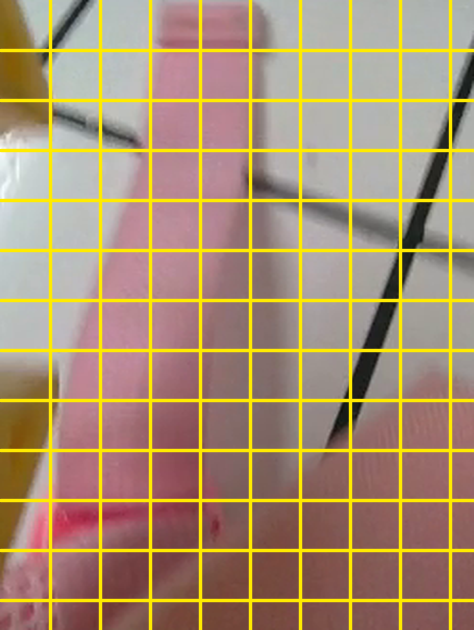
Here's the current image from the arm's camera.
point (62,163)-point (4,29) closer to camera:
point (4,29)
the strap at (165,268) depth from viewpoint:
6.4 inches
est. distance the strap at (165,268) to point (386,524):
2.7 inches
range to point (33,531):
5.7 inches
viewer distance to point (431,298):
6.2 inches
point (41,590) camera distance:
5.4 inches
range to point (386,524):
5.5 inches
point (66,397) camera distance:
6.0 inches
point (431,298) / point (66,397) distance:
3.0 inches
